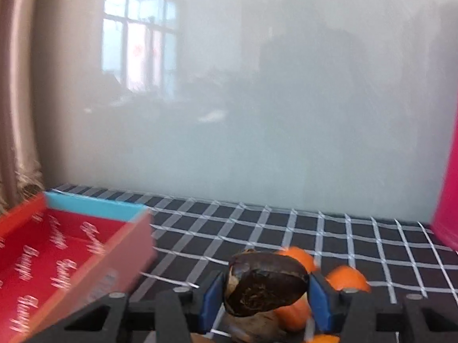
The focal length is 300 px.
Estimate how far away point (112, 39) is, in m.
0.422
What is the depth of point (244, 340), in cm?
19.6
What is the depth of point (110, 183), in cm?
53.0
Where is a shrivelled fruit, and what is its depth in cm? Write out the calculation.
Pixel: (263, 282)
Opposite edges: (225, 281), (305, 291)
Size in pixels = √((305 - 225)² + (291 - 281)²) = 81 px
Actual size ≈ 3.4 cm
Distance from the camera = focal length · actual size / size in pixels = 300 · 3.4 / 81 = 12.6 cm
